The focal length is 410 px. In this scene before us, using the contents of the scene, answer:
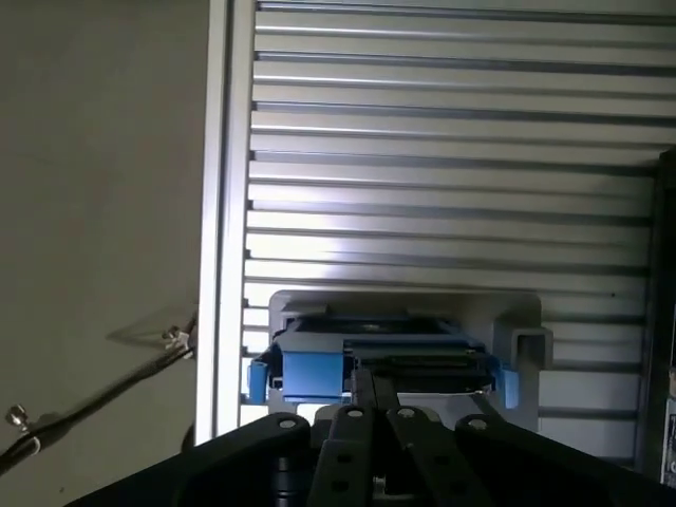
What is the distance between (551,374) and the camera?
13.21 inches

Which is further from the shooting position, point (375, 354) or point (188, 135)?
point (188, 135)

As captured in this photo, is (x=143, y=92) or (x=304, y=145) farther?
(x=143, y=92)

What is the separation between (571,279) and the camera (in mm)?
333

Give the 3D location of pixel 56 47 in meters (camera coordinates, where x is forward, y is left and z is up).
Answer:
(1.167, 0.808, 0.596)

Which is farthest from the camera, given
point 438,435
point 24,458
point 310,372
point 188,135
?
point 188,135

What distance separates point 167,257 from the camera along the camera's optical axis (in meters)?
1.17

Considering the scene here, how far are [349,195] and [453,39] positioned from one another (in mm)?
151

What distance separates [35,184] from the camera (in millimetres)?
1178

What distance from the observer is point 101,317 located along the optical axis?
1175 mm

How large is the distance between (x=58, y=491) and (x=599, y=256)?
150.3 centimetres

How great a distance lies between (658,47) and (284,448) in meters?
0.41

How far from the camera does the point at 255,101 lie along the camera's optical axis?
336mm

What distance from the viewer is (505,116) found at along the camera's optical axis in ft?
1.08

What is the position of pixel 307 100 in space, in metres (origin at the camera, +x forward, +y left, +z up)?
(0.334, 0.026, 0.126)

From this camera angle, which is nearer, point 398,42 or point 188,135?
point 398,42

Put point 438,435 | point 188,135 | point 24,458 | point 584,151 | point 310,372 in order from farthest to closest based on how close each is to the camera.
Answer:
1. point 188,135
2. point 24,458
3. point 584,151
4. point 310,372
5. point 438,435

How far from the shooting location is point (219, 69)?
13.11 inches

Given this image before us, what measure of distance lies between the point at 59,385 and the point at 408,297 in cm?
125.5

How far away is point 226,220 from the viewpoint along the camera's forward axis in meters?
0.34

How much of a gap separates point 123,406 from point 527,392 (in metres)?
1.20

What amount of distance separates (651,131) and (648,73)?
46mm

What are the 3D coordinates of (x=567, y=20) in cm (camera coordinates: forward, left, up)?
(32.7, -18.2, 18.8)
